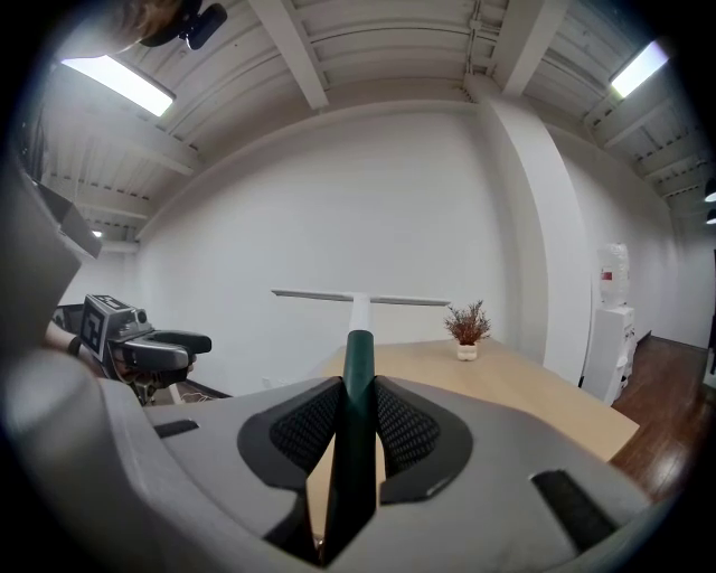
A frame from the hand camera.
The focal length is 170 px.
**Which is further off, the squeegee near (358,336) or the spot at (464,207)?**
Looks like the spot at (464,207).

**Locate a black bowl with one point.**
I can't spot any black bowl.

